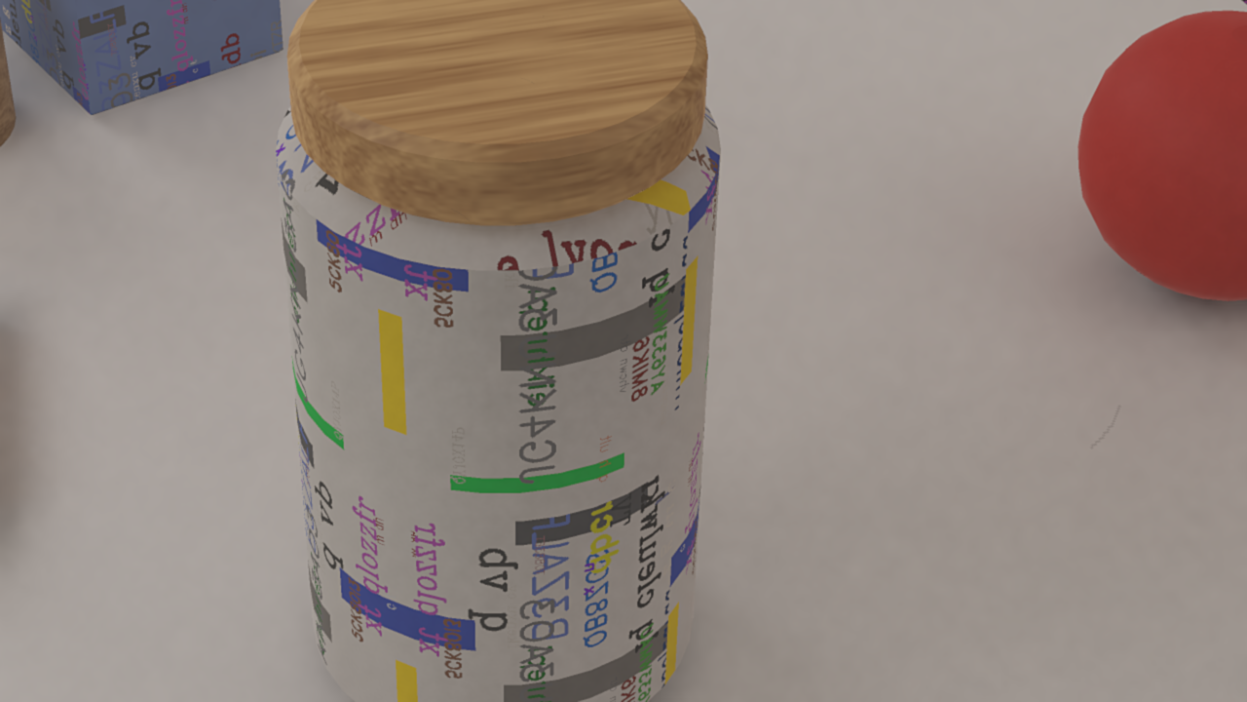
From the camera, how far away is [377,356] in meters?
0.38

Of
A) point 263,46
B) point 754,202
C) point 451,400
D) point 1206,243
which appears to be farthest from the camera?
point 263,46

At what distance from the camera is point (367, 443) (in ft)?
1.30

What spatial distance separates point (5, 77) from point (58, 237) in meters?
0.05

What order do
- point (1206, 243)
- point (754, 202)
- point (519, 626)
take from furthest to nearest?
point (754, 202) → point (1206, 243) → point (519, 626)

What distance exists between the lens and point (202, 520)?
48.8 centimetres

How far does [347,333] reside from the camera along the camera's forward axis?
1.259 ft

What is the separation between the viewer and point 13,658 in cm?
45.6

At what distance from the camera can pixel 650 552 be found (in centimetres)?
41.8

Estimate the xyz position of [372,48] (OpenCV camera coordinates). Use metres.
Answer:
(-0.040, -0.048, 0.378)

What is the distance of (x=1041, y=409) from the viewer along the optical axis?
52.3 centimetres

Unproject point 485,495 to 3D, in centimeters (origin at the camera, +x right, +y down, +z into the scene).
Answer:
(-2.3, 2.4, 39.4)

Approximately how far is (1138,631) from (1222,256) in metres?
0.10

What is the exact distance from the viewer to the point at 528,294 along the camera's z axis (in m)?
0.37

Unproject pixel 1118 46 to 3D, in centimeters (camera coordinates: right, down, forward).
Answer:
(13.5, -8.3, 64.7)

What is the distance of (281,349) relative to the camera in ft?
1.75

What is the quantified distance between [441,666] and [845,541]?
104 millimetres

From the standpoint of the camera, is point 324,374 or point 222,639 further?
point 222,639

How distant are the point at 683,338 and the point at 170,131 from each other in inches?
9.75

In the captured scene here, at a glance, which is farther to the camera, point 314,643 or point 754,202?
point 754,202

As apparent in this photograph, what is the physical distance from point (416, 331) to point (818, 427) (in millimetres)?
161

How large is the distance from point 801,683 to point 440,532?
0.09m

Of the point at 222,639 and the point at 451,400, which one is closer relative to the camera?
the point at 451,400
